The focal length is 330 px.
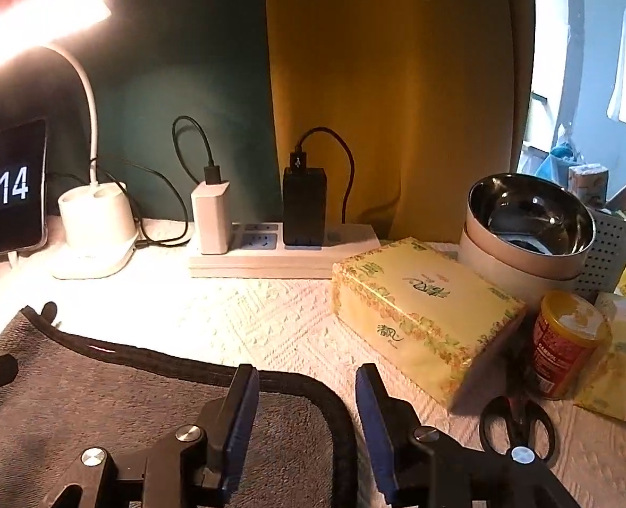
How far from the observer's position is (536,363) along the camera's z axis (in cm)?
18.3

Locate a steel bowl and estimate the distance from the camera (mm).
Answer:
(529, 226), 242 mm

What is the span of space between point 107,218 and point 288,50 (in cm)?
25.8

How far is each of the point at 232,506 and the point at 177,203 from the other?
1.065 feet

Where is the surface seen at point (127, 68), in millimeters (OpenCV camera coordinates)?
(-196, -207, 271)

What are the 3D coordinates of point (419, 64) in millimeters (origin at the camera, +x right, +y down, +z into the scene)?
(93, -170, 245)

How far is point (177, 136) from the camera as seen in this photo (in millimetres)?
314

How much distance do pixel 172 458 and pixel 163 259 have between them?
0.297 meters

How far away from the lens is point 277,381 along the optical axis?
0.190m

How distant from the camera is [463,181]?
303 mm

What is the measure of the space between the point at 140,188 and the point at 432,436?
0.386m

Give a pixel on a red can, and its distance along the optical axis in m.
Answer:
[566,348], 0.161 m

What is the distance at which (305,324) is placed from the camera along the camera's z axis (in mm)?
251

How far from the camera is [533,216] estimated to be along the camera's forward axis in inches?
9.58

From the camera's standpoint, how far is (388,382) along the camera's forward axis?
7.89 inches

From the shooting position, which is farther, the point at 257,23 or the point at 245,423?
the point at 257,23

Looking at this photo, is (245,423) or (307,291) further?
(307,291)

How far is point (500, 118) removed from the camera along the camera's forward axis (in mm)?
269

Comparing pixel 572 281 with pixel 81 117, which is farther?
pixel 81 117
